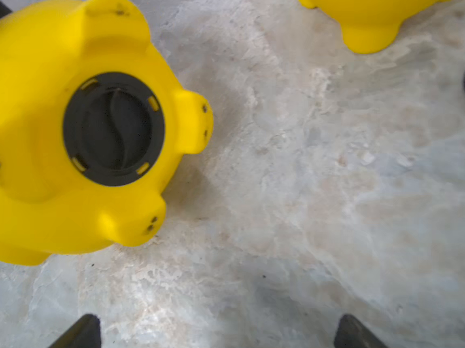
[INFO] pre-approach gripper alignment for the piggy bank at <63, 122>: Left 2.3 inches, then up 2.3 inches.
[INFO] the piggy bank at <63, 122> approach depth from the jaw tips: 1.4 inches.
